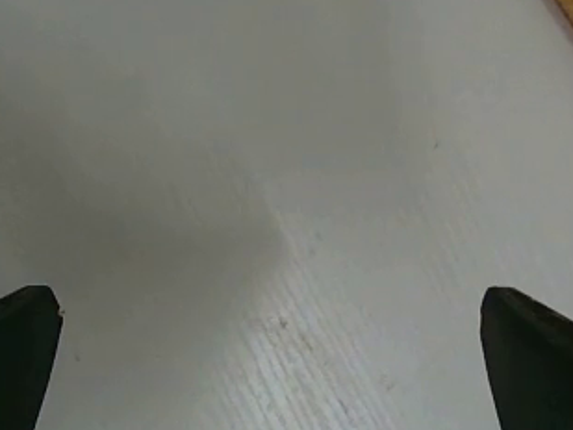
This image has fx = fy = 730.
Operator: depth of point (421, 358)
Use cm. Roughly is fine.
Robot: 22 centimeters
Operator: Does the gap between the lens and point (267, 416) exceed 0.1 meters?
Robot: Yep
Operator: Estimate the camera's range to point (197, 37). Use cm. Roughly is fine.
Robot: 19 centimeters
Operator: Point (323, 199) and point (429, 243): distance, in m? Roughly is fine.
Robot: 0.04 meters
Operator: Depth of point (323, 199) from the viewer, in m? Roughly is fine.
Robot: 0.20 meters
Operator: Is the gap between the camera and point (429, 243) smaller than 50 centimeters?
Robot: Yep
